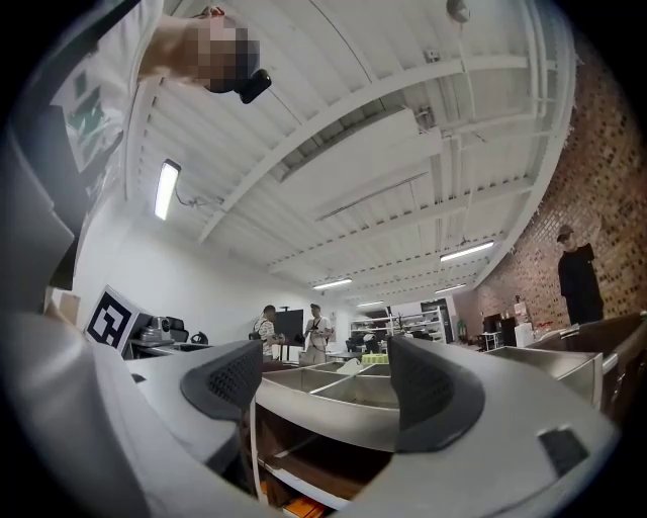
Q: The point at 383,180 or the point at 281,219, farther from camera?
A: point at 281,219
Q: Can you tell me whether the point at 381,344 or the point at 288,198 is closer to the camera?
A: point at 288,198
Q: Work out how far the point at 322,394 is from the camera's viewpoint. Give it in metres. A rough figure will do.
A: 0.3
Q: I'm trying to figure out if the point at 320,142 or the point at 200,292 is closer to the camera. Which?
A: point at 320,142
